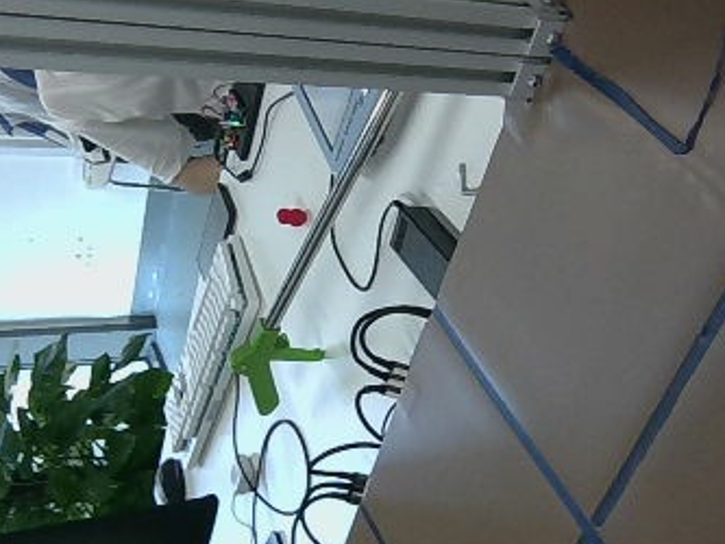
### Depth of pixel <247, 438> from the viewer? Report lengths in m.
1.427 m

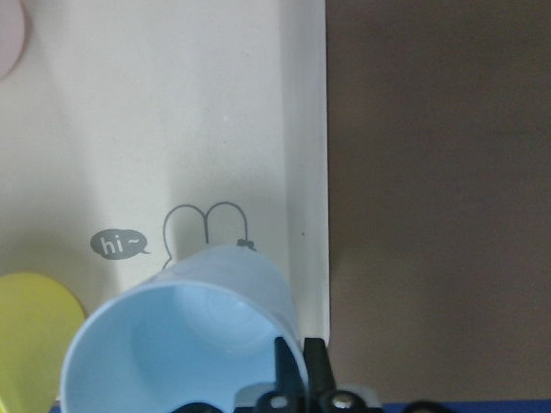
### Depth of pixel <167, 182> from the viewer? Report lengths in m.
0.213 m

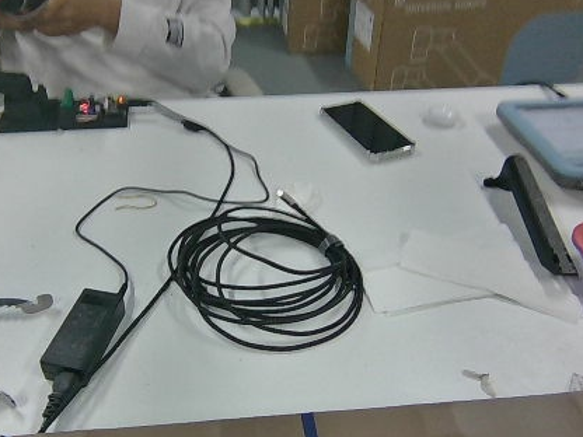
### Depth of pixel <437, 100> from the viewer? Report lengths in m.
1.116 m

